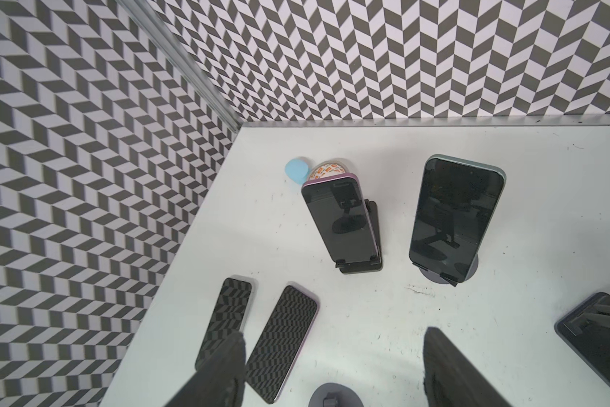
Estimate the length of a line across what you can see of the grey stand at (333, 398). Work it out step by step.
Real size ≈ 6.8 cm
Opposite edges: (310, 398), (359, 398)
Size in pixels = 359 − 310 = 49 px
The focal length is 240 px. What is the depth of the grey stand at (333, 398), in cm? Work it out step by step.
Depth = focal length × real size ÷ size in pixels = 240 × 6.8 ÷ 49 = 33.3 cm
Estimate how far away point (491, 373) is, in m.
0.283
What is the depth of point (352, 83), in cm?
46.1
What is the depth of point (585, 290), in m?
0.286
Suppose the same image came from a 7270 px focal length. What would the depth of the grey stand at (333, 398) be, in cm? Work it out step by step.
Depth = focal length × real size ÷ size in pixels = 7270 × 6.8 ÷ 49 = 1008.9 cm
